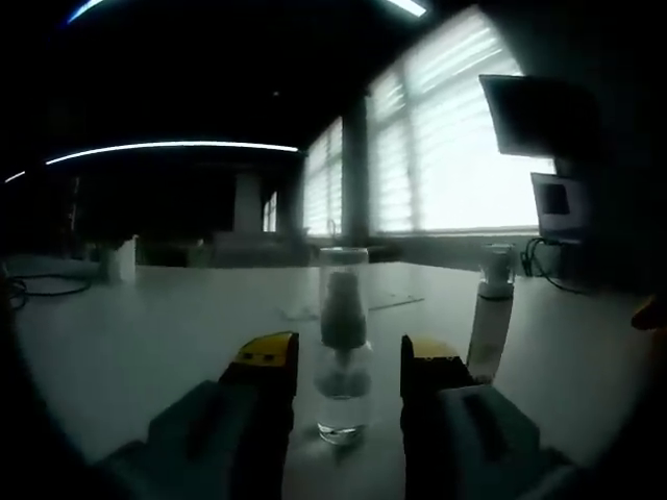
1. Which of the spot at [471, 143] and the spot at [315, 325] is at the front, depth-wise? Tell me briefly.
It looks like the spot at [315, 325] is nearer.
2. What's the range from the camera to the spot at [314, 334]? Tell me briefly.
The camera is 0.269 m from the spot at [314, 334].
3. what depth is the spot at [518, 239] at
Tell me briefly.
It's about 0.788 m away.
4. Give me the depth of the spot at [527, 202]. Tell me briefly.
The spot at [527, 202] sits about 0.754 m away.
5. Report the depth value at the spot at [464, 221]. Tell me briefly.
Roughly 1.105 m from the viewpoint.
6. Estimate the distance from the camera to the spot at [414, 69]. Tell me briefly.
Close to 1.244 m.
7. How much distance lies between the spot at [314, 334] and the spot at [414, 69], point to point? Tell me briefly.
They're about 1.850 m apart.
